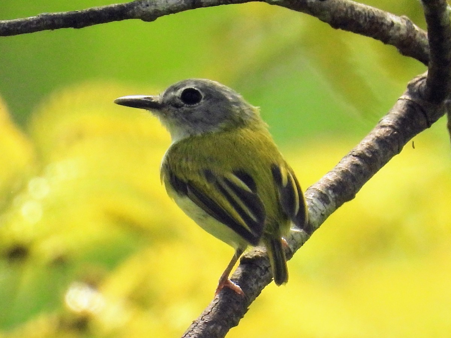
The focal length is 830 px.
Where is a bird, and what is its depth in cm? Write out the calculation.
Location: (227, 170)
Opposite edges: (173, 83), (287, 280)
Size in pixels = sqrt((287 - 173)^2 + (280 - 83)^2) = 228 px
Actual size ≈ 5.3 cm
Depth = focal length * actual size / size in pixels = 830 * 5.3 / 228 = 19.3 cm
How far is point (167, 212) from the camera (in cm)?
24.1
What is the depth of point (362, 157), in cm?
19.9
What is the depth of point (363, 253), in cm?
25.3
